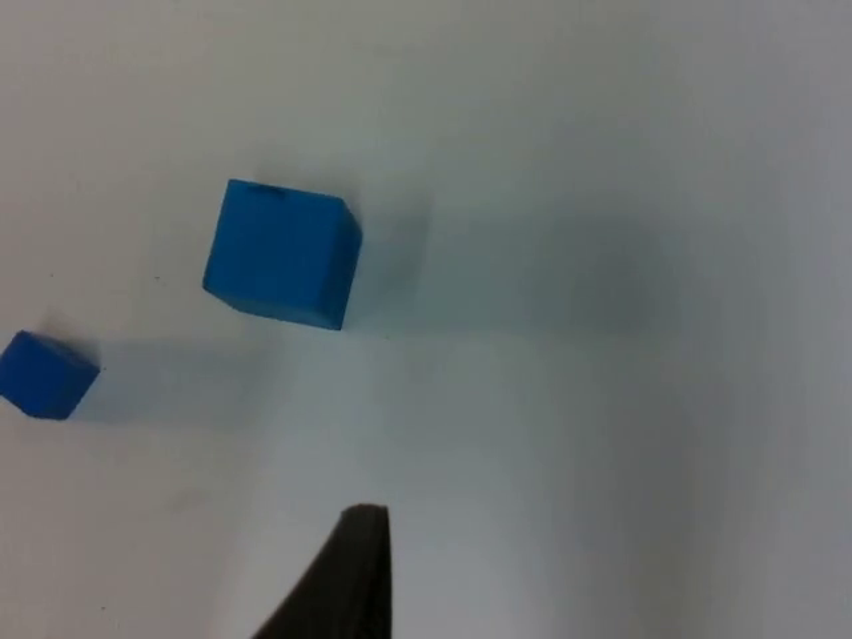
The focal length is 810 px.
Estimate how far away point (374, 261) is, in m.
0.378
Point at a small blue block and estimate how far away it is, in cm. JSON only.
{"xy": [285, 249], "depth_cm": 33.1}
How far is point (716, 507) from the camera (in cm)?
34.0
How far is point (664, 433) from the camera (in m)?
0.348
